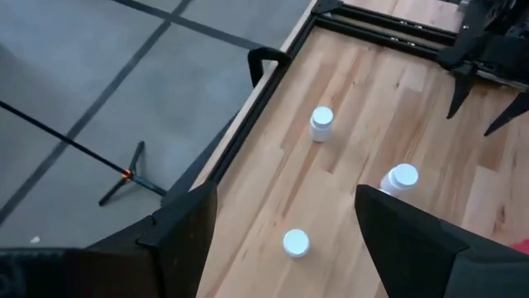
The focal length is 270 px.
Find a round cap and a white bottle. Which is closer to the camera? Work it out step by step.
Round cap: pixel (296, 243), depth ~ 39.0 cm
White bottle: pixel (322, 117), depth ~ 47.0 cm
Compare the depths: 39.0 < 47.0
Closer: round cap
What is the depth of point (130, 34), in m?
1.932
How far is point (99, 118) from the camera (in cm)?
165.9
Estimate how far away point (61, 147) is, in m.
1.587
